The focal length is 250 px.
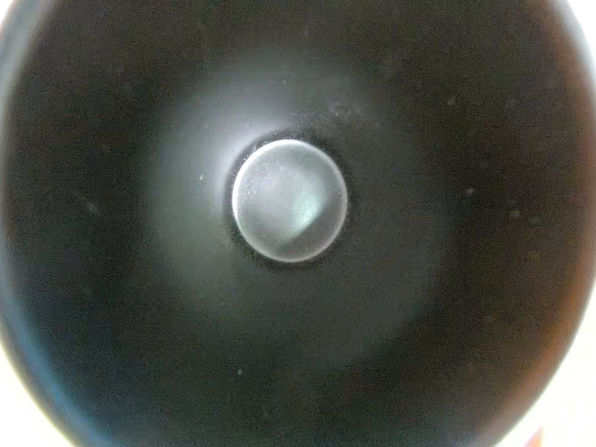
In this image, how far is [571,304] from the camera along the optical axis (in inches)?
2.35

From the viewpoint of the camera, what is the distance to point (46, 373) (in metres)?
0.05

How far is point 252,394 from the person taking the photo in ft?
0.27

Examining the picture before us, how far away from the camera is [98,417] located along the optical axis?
2.18 inches

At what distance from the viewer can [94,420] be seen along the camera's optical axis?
0.179 feet

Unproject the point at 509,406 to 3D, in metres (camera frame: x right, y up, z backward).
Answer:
(0.049, -0.040, -0.060)

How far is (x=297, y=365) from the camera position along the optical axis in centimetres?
9.5

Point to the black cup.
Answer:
(293, 329)

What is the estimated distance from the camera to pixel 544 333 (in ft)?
0.20

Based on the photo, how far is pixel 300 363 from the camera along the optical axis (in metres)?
0.10

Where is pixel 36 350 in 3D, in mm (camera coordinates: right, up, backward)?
(-57, -26, -53)
